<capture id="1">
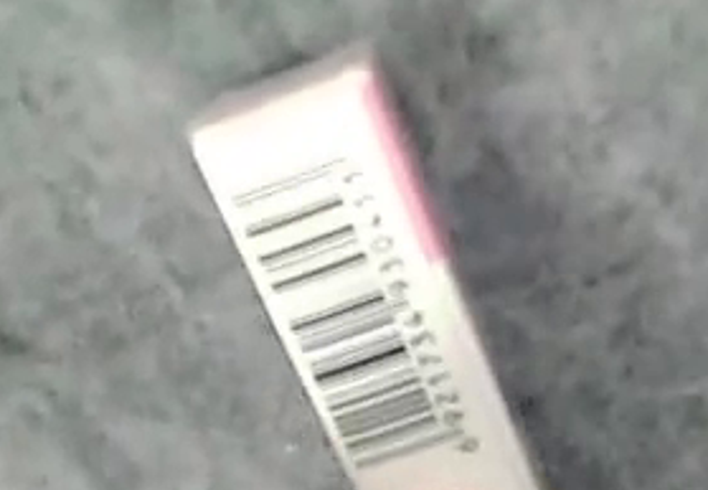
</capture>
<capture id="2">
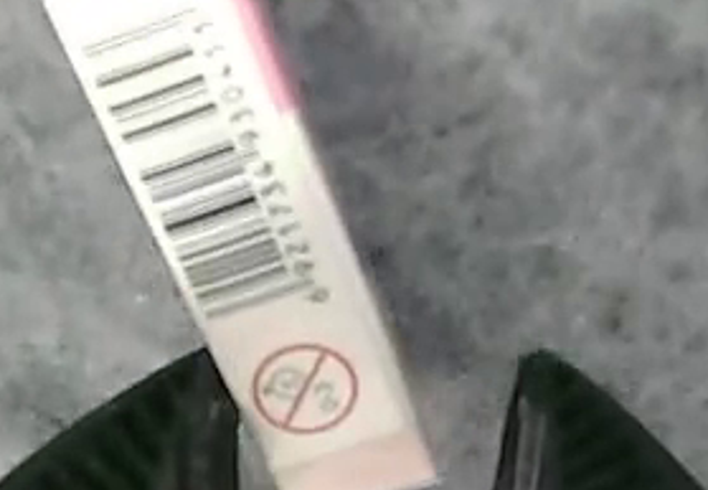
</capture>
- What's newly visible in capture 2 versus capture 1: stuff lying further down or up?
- down
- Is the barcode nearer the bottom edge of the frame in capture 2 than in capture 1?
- no
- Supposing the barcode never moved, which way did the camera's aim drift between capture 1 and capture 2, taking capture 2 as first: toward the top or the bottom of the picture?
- the top
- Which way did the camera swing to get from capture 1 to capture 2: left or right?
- right
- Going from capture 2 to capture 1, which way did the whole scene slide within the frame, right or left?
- right
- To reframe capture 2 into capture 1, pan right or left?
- left
